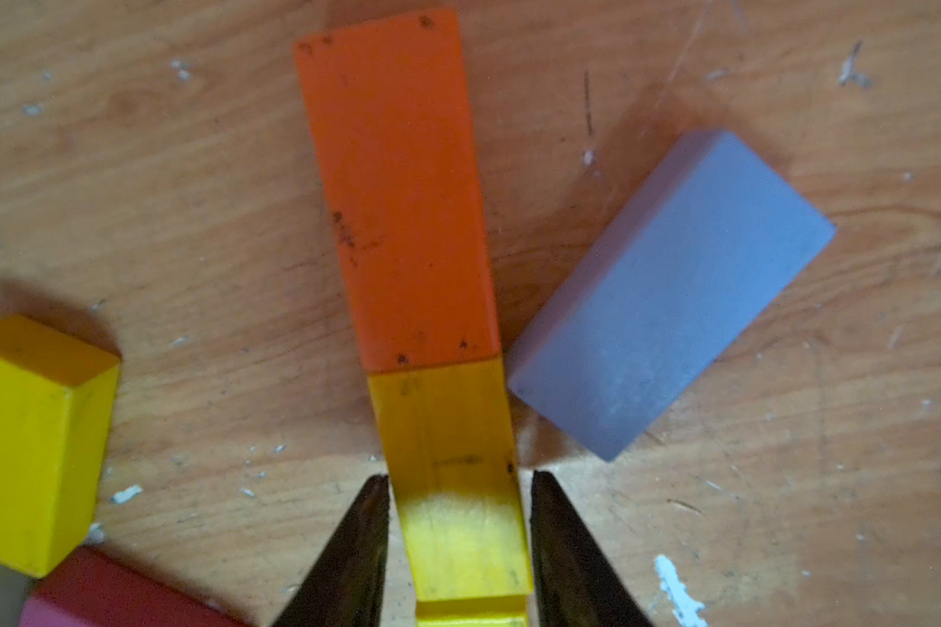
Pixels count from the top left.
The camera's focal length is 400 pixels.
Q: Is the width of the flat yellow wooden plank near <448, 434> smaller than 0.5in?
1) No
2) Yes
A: 1
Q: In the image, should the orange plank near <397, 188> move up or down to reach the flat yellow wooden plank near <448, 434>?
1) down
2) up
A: 1
